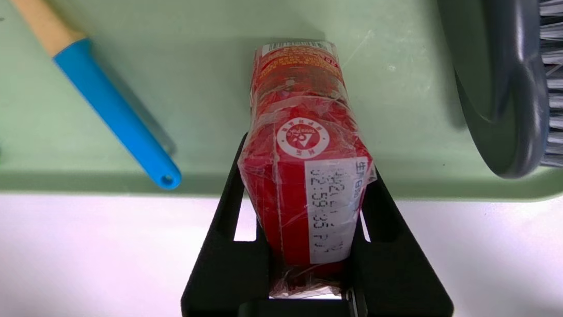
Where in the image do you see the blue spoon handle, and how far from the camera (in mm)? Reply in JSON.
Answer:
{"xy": [115, 112], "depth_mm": 152}

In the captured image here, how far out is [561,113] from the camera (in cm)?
12.4

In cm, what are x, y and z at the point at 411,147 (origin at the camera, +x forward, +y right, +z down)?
(18.5, 7.0, -0.6)

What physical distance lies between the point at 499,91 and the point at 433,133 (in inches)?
2.37

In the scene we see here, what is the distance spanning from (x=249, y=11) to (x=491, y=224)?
0.195 m

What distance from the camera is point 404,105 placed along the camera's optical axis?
0.563ft

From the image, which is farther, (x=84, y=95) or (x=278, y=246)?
(x=84, y=95)

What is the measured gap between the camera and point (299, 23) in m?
0.148

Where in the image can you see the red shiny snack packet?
[303,118]

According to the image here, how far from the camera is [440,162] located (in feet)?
0.624

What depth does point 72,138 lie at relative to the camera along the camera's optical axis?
17.3 cm

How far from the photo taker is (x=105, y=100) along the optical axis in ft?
0.490

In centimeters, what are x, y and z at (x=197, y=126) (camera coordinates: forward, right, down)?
(17.2, -4.4, -1.6)

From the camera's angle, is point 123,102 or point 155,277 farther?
point 155,277

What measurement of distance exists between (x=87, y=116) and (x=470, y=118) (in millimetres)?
187

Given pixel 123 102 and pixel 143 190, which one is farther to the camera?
pixel 143 190

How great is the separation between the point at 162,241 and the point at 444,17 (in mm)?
197

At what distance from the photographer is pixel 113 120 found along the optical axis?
0.153m

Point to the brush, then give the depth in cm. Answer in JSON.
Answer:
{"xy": [507, 82], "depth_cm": 11.8}

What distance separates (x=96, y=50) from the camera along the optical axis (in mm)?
150
